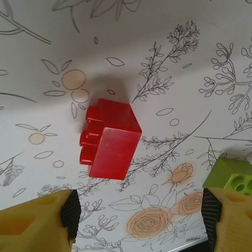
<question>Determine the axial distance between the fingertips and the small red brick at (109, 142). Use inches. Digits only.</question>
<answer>1</answer>
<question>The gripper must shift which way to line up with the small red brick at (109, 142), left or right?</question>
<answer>left</answer>
